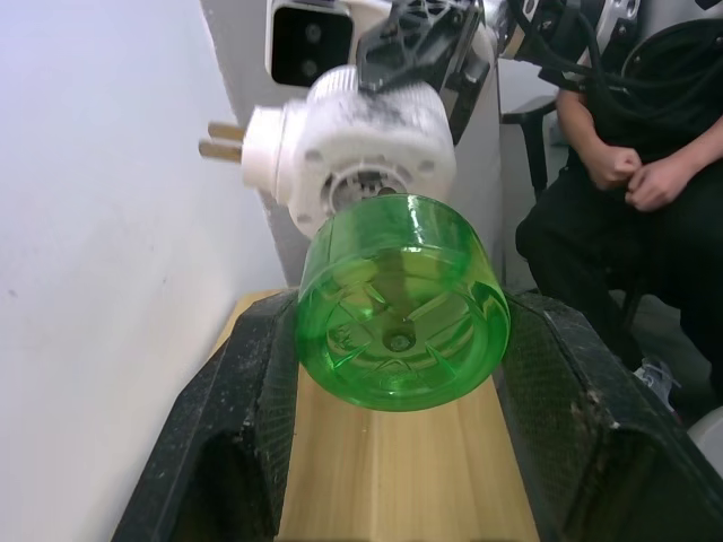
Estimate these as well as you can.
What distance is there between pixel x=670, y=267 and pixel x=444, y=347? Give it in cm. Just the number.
99.9
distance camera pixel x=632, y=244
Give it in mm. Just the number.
924
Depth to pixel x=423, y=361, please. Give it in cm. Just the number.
9.6
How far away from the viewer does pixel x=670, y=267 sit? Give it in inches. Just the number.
35.0
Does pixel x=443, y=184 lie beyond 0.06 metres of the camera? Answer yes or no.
Yes
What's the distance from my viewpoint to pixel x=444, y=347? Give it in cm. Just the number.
9.3
